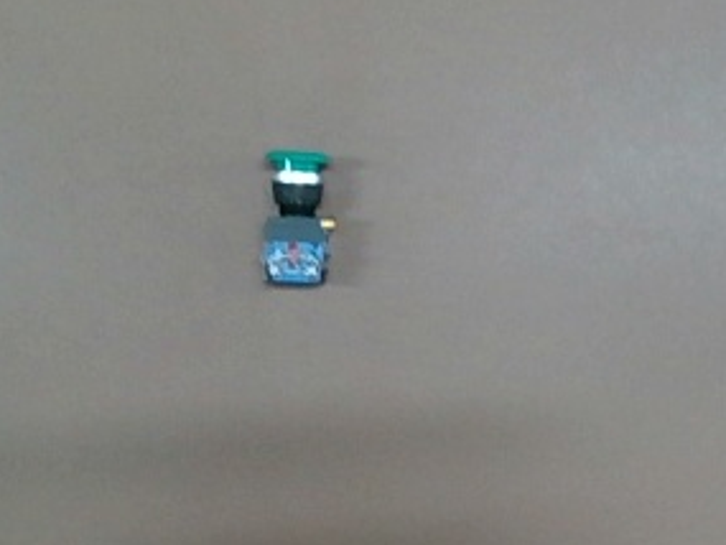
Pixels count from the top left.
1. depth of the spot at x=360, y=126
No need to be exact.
62 cm
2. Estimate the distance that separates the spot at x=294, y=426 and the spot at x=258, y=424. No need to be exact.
2 cm
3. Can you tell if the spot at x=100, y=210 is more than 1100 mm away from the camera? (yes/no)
no
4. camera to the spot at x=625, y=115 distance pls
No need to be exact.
59 cm
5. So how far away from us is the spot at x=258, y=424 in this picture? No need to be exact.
63 cm
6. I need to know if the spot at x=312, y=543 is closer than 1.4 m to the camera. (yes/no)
yes
